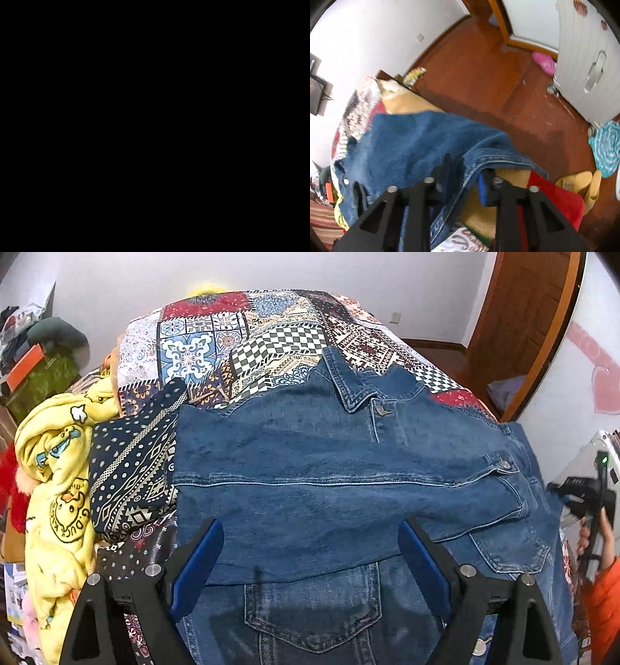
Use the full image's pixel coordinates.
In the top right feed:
Q1. Report the depth value at the wooden floor located at 474,77. Report lengths in cm. Tell me briefly.
A1. 82.4 cm.

Q2. Report the depth value at pixel 428,179. Report lengths in cm. Tell me briefly.
A2. 7.6 cm.

Q3. Report the depth value at pixel 422,44. Report lengths in cm. Tell me briefly.
A3. 119.1 cm.

Q4. Report the depth value at pixel 538,152. Report lengths in cm. Tell me briefly.
A4. 49.6 cm.

Q5. Report the depth value at pixel 434,44. Report lengths in cm. Tell me briefly.
A5. 128.2 cm.

